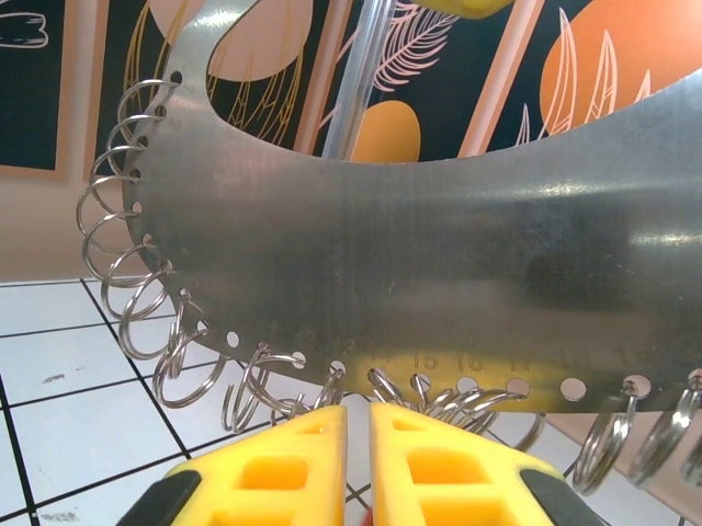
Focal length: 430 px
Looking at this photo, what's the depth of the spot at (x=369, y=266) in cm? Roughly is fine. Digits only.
9
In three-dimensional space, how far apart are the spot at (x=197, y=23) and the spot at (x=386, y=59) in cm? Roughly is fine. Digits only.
71
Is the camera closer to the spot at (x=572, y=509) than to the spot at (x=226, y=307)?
Yes.
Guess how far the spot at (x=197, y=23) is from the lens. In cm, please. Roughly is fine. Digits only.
11
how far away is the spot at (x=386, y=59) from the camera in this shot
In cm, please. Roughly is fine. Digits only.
75
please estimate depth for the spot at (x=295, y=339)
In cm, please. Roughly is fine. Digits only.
10
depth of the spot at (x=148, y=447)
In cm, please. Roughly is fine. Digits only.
34
